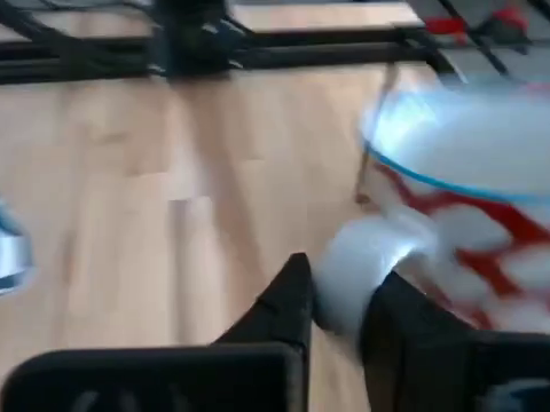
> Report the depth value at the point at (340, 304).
About 3.5in from the camera.
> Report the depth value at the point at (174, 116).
About 19.4in from the camera.
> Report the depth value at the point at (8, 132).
About 18.1in from the camera.
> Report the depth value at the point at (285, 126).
About 19.4in from the camera.
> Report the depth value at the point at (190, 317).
About 13.3in from the camera.
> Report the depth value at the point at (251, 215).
About 16.0in from the camera.
